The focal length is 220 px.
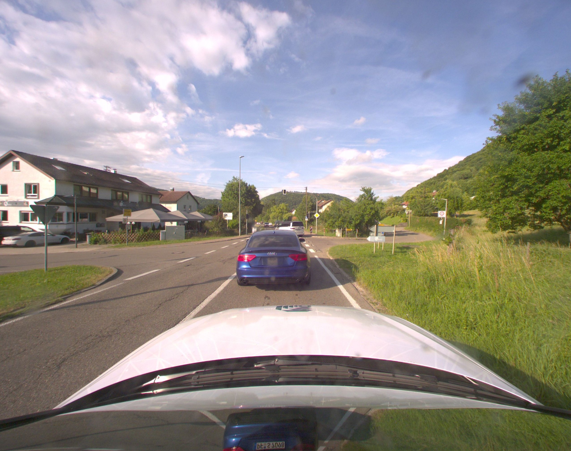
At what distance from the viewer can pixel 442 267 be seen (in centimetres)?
556

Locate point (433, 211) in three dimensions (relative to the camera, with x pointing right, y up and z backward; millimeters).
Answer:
(36209, 3377, -52160)

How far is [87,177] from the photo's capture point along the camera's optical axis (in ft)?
97.9

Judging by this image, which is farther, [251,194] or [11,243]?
[251,194]

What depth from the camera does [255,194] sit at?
71.9 metres

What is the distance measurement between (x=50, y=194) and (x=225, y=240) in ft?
69.1

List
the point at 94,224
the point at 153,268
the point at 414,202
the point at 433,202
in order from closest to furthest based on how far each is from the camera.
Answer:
1. the point at 153,268
2. the point at 94,224
3. the point at 433,202
4. the point at 414,202

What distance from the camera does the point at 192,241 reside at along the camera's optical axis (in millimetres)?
21468

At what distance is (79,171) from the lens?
101 ft

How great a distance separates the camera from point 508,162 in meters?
9.30

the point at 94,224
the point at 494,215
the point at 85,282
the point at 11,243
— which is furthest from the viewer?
the point at 94,224

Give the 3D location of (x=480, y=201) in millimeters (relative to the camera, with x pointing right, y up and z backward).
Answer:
(10286, 1238, -11159)

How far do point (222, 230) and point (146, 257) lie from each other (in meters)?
17.1

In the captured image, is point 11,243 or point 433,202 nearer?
point 11,243

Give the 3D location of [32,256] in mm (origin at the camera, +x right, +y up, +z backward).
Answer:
(-17228, -2115, -15292)

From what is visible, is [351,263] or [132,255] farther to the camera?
[132,255]

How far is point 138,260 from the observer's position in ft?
36.2

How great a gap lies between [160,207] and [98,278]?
37.7 meters

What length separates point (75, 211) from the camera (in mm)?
27150

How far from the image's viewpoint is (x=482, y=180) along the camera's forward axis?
12.2 meters

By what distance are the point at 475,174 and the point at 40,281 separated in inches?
794

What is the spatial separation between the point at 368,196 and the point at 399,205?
58.7m

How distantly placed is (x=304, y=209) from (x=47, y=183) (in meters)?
42.3
